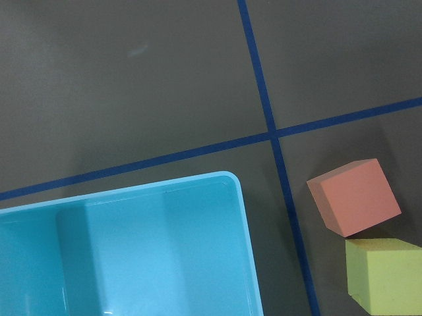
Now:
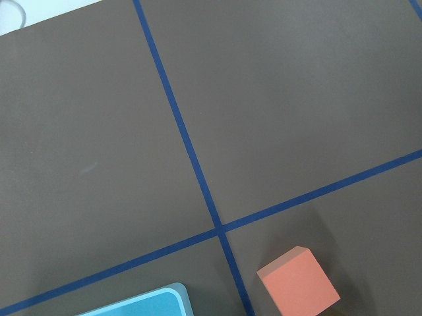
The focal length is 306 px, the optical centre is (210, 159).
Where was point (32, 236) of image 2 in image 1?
[75, 116]
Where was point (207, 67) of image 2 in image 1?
out of view
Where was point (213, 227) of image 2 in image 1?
[266, 130]
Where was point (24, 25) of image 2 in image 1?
out of view
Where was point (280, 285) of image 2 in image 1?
[338, 191]
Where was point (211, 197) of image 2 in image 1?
[268, 98]
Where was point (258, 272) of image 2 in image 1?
[308, 181]
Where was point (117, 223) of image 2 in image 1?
[164, 113]
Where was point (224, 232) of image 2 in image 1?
[277, 137]
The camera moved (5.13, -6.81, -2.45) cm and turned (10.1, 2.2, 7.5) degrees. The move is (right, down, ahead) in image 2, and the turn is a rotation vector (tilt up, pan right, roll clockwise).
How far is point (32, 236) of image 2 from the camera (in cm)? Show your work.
Same point in image 1: (75, 116)
Lens distortion: small
Without the rotation = (75, 116) rotated by (-10.1, -2.2, -7.5) degrees = (60, 189)
Disparity in y = 189 - 236 = -47 px
Pixels from centre = 189 - 159 = 30 px
Depth = (focal length · move down - pixels from centre · move ahead) / disparity = (306 · (-6.81) - 30 · (-2.45)) / (-47) = (-2083.86 - (-73.5)) / (-47) = -2010.36 / (-47) = 42.8 cm
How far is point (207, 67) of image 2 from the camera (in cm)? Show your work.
Same point in image 1: out of view, so can't triangulate
Depth by eye ≈ 46.5 cm
